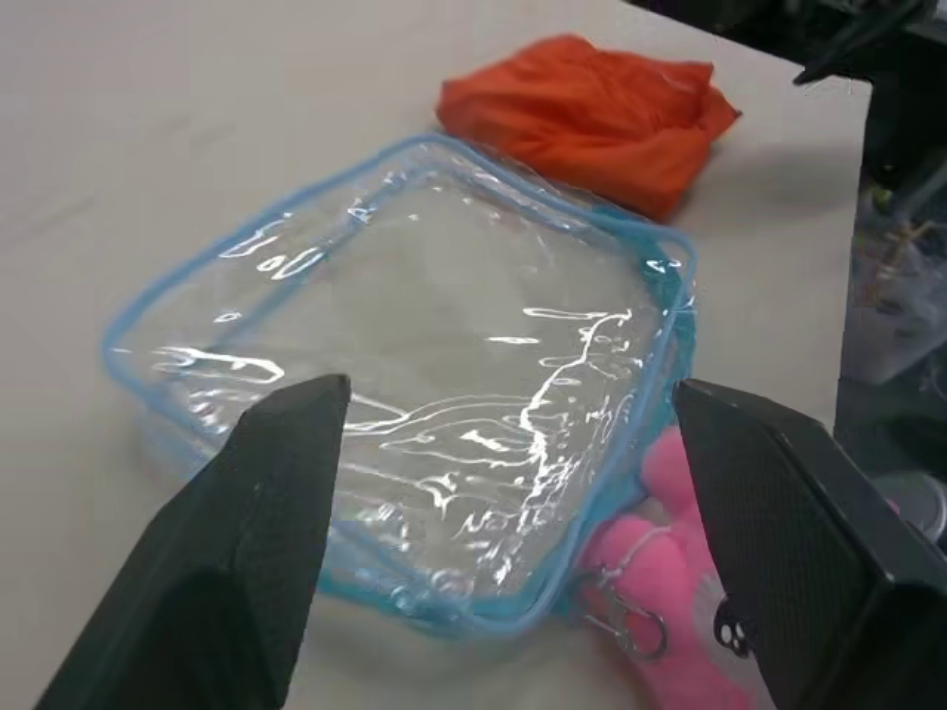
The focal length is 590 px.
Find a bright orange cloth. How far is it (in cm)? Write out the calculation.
Position in the image: (623, 126)
Opposite edges: (487, 66), (708, 151)
Span in pixels = sqrt((708 - 487)^2 + (151 - 66)^2) = 237 px
Actual span: about 15.8 cm
Distance = focal length * actual span / span in pixels = 590 * 15.8 / 237 = 39.3 cm
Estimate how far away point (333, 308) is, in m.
0.26
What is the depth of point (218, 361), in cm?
23.1
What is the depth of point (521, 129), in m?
0.36
